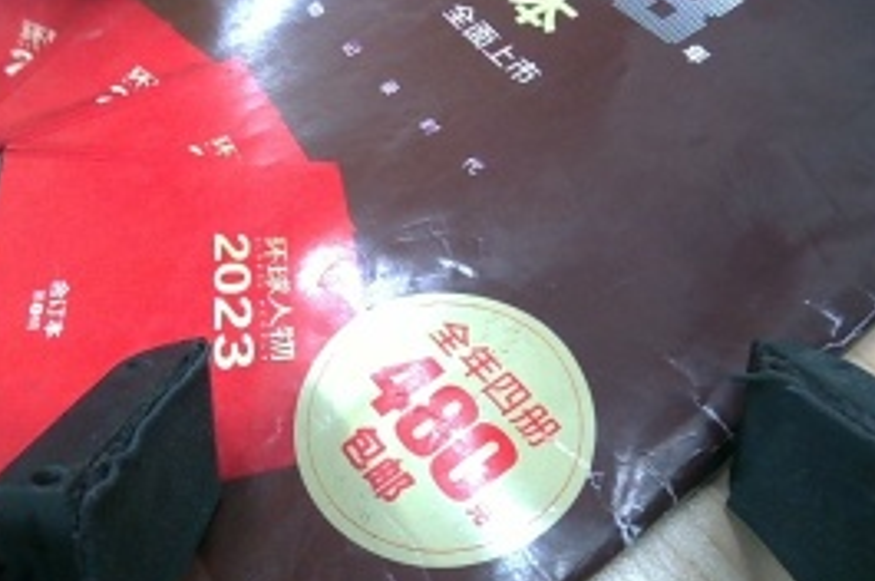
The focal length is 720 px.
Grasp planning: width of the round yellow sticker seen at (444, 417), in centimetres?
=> ~4.3 cm
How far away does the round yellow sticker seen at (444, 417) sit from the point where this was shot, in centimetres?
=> ~10.6 cm
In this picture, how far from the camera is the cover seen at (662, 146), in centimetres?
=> ~13.0 cm
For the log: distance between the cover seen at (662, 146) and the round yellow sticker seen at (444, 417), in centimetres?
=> ~6.6 cm
